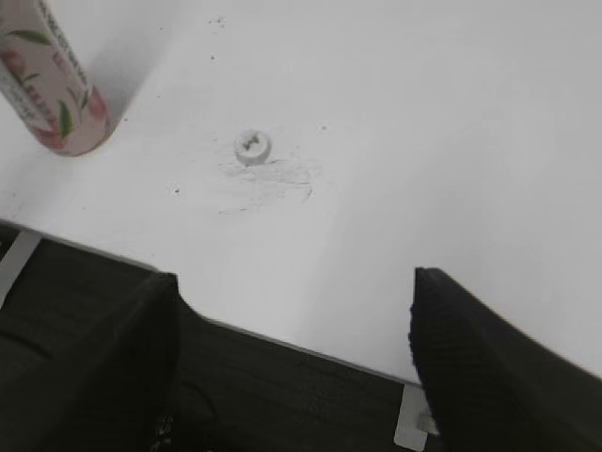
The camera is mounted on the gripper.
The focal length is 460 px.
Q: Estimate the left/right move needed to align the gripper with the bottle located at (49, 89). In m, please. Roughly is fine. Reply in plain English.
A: The horizontal offset in the image from the tool tip to the bottle located at (49, 89) is 0.18 m to the left.
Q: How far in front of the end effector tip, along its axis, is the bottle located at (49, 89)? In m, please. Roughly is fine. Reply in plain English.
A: Projected onto the approach axis, the distance from the fingertips to the bottle located at (49, 89) comes to 0.26 m.
